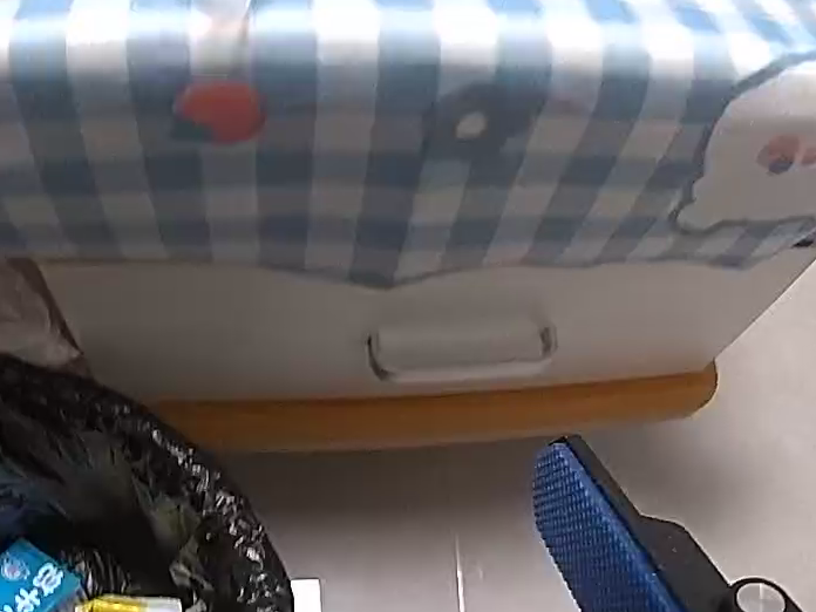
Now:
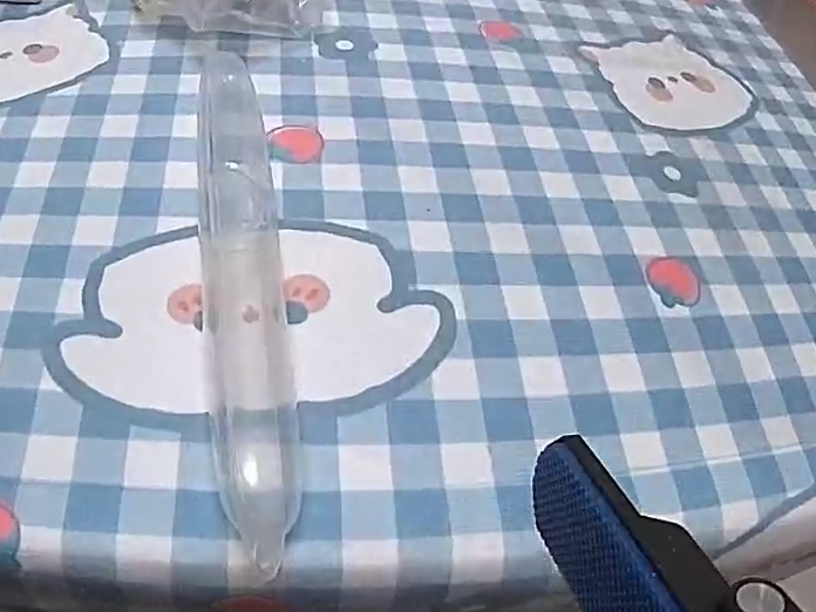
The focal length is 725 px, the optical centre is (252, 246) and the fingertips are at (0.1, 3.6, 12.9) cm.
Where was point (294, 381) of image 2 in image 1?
out of view
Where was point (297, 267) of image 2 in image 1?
out of view
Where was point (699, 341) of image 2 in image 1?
out of view
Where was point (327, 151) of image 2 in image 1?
out of view
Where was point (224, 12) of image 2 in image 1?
out of view
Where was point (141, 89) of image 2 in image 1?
out of view
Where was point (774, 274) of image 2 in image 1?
out of view
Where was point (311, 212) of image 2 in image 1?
out of view
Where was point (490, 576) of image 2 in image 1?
[483, 59]
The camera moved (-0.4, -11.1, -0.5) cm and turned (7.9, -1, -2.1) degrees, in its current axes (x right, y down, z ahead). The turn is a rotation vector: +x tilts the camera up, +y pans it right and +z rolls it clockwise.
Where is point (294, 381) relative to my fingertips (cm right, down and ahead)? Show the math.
Match in image 1: out of view, so can't triangulate
Depth by eye ~ 21.3 cm
Right of the camera = (x - centre x) * depth / focal length = (294 - 252) * 21.3 / 725 = 1.2 cm
Down from the camera = (y - centre y) * depth / focal length = (381 - 246) * 21.3 / 725 = 4.0 cm
Offset = (right, down, depth) - fingertips = (1.2, 4.0, 21.3) - (0.1, 3.6, 12.9) = (1.1, 0.4, 8.4) cm
Between the fingers? no
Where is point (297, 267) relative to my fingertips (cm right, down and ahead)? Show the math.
Match in image 1: out of view, so can't triangulate
Depth by eye ~ 24.3 cm
Right of the camera = (x - centre x) * depth / focal length = (297 - 252) * 24.3 / 725 = 1.5 cm
Down from the camera = (y - centre y) * depth / focal length = (267 - 246) * 24.3 / 725 = 0.7 cm
Offset = (right, down, depth) - fingertips = (1.5, 0.7, 24.3) - (0.1, 3.6, 12.9) = (1.4, -2.9, 11.4) cm
Between the fingers? no
